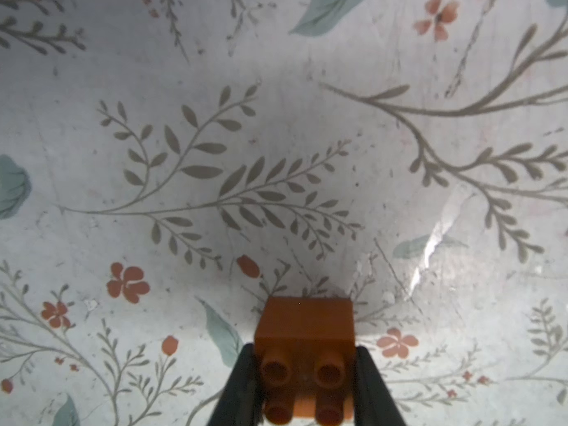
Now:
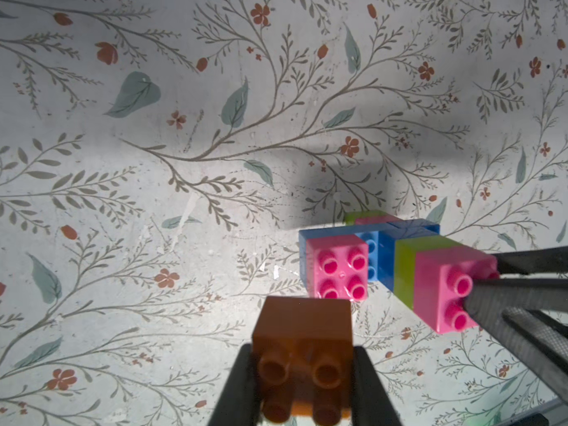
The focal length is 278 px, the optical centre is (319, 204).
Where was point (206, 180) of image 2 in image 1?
[488, 158]
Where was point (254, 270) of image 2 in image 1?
[564, 337]
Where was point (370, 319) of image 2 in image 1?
out of view
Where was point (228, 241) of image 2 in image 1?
[517, 283]
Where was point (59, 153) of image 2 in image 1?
[222, 128]
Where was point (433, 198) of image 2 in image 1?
out of view
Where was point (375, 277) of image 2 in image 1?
out of view
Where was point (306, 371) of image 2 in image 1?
moved
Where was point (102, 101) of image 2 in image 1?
[287, 1]
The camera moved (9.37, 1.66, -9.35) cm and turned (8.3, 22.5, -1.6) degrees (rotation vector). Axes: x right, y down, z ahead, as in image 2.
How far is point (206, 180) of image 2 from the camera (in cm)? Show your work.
Match in image 1: (488, 158)
Lens distortion: small
Without the rotation = (488, 158) rotated by (-8.3, -22.5, 1.6) degrees = (361, 205)
Parallax in x = 361 - 206 = 155 px
Pixels from centre = 361 - 319 = 42 px
Depth = (focal length * move right - pixels from centre * move ahead) / parallax = (278 * 9.37 - 42 * (-9.35)) / 155 = (2604.86 - (-392.7)) / 155 = 2997.56 / 155 = 19.3 cm
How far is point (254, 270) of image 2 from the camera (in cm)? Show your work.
Match in image 1: (564, 337)
Lens distortion: small, but non-square pixels can throw off triangulation
Depth ~ 21.4 cm
